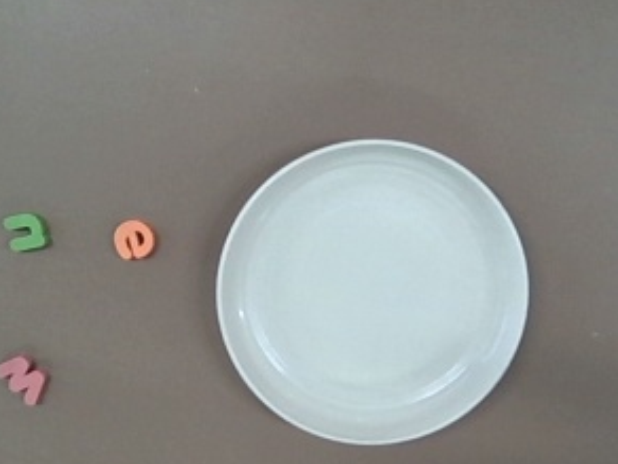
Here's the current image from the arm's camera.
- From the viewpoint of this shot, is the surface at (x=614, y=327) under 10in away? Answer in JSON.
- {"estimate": false}
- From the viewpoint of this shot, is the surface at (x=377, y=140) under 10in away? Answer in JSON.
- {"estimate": false}
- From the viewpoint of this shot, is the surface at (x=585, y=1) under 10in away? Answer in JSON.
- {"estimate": false}
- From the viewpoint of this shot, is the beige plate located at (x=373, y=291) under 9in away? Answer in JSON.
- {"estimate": false}
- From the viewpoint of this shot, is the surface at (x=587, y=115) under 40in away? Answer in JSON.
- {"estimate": true}
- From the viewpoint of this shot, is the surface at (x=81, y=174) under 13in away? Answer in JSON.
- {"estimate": false}
